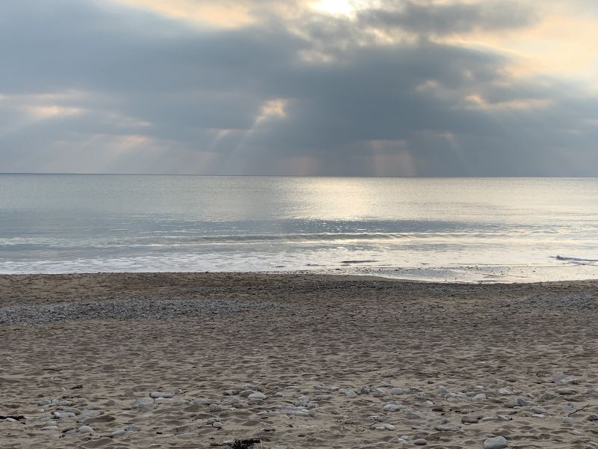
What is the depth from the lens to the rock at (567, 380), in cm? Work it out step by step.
Edges: (555, 381), (579, 380)
True size parallel to the image plane ≈ 39.6 cm
Size in pixels = √((579 − 555)² + (381 − 380)²) = 24 px
Focal length ≈ 550 px
Distance from the camera = focal length × true size / size in pixels = 550 × 39.6 / 24 = 907.5 cm
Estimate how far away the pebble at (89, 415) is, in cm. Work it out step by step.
Edges: (77, 418), (101, 410)
True size parallel to the image plane ≈ 35.2 cm
Size in pixels = √((101 − 77)² + (418 − 410)²) = 25 px
Distance from the camera = focal length × true size / size in pixels = 550 × 35.2 / 25 = 774.4 cm
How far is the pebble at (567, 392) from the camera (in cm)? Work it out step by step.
Edges: (555, 391), (576, 391)
True size parallel to the image plane ≈ 31.0 cm
Size in pixels = 576 − 555 = 21 px
Distance from the camera = focal length × true size / size in pixels = 550 × 31.0 / 21 = 811.9 cm
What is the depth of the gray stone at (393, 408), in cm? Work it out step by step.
Edges: (383, 407), (401, 408)
True size parallel to the image plane ≈ 26.1 cm
Size in pixels = √((401 − 383)² + (408 − 407)²) = 18 px
Distance from the camera = focal length × true size / size in pixels = 550 × 26.1 / 18 = 797.5 cm
